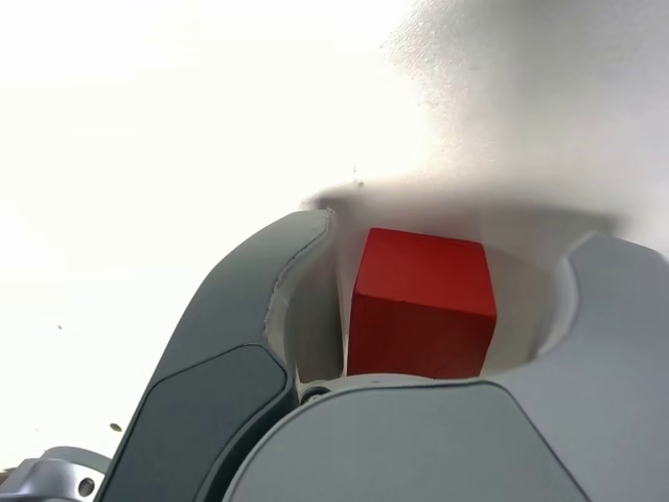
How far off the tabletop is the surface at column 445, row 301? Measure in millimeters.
36
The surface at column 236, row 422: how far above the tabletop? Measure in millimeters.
94
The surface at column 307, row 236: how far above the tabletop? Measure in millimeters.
43
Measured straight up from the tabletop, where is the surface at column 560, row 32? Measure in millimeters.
0
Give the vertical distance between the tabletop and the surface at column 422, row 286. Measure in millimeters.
31
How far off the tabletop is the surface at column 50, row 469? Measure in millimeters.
15
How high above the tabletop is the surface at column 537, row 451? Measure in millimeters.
95
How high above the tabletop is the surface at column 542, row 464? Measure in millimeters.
96
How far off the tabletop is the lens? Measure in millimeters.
129
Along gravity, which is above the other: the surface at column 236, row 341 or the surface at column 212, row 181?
surface at column 236, row 341
